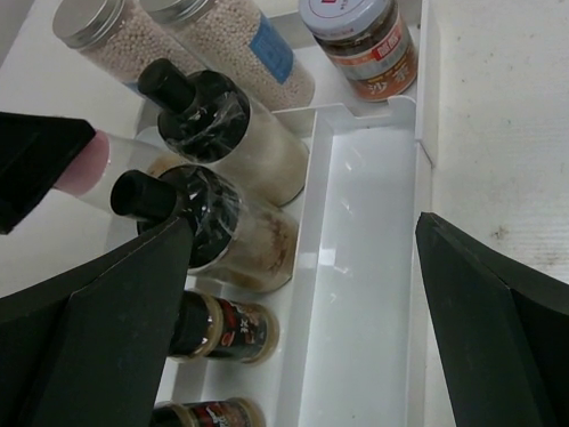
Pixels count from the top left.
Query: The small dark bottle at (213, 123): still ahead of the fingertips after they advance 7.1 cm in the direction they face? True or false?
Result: True.
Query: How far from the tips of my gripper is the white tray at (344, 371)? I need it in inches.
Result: 6.9 in.
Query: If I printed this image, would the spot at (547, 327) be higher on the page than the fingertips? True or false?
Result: False.
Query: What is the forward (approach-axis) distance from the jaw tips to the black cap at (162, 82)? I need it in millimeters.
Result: 114 mm.
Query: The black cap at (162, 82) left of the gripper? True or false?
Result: True.
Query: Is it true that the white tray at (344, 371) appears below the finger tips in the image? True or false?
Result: True.
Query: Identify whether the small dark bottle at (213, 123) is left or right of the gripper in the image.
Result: Left.
